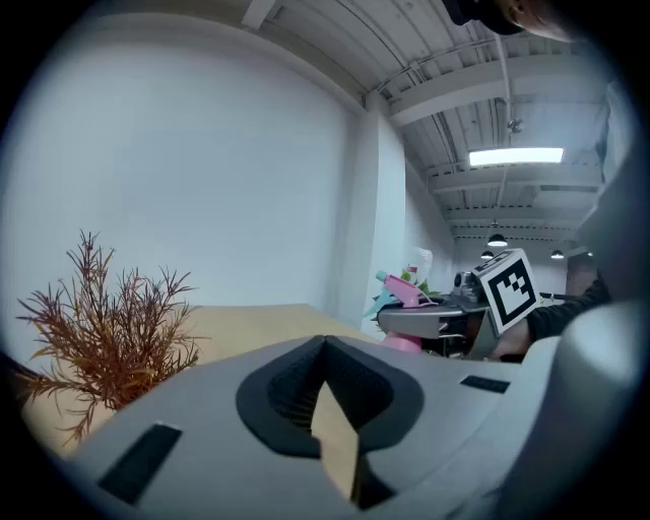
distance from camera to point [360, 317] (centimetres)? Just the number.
102.0
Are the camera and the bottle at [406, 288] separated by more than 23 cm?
no
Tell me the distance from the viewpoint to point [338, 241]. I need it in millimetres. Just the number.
1102
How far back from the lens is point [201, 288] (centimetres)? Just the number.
57.8
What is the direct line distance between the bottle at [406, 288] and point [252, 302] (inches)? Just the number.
30.2
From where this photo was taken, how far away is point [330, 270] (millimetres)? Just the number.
1075
